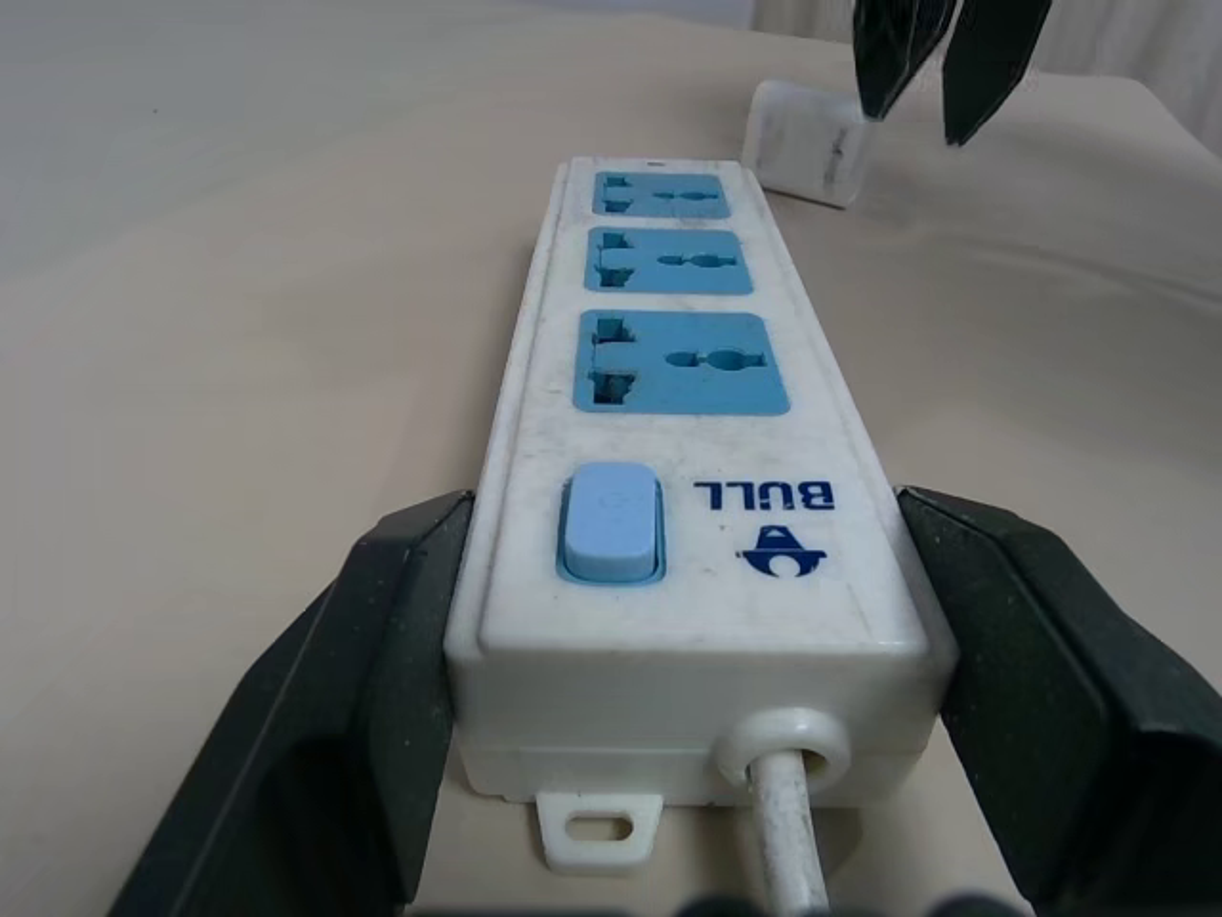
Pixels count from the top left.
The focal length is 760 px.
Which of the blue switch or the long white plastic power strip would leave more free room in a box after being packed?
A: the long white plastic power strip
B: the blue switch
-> B
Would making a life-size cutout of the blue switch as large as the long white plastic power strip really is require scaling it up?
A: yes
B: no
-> A
